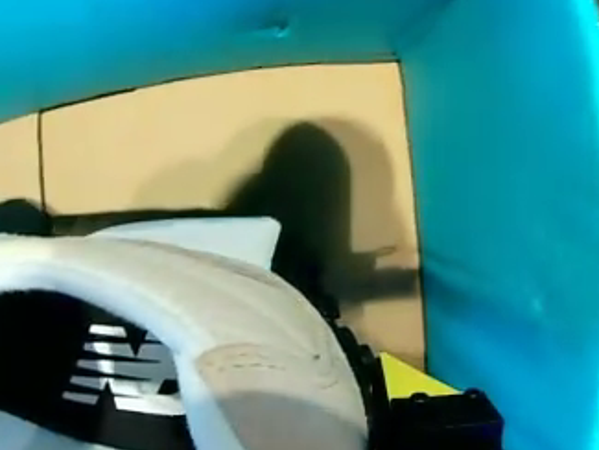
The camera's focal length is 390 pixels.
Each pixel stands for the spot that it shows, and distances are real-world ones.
Report the point-to-point distance between the spot at [107, 69] and the spot at [566, 198]. Tell me briefly. Approximately 19.1 cm.
Distance of the spot at [107, 69] from the lens? Tell me briefly. Looks like 15.7 cm.
Find the real distance, not the image one, between the spot at [574, 380] and the spot at [502, 340]. Tell me briefly. 4.2 cm
is the spot at [421, 152] more distant from the lens than the spot at [574, 380]
Write 1 for yes and 0 for no. 1
From this vantage point, how far off is the spot at [338, 17]? Answer in a sentence. The camera is 14.1 cm from the spot at [338, 17].
How far off is the spot at [445, 268] from whoever took this picture? Tell me briefly. Depth: 17.7 cm.
Depth reading at the spot at [502, 340]? Tell me briefly. 13.1 cm.
Is the spot at [566, 198] out past 18 cm from the camera? Write 1 for yes and 0 for no. 0
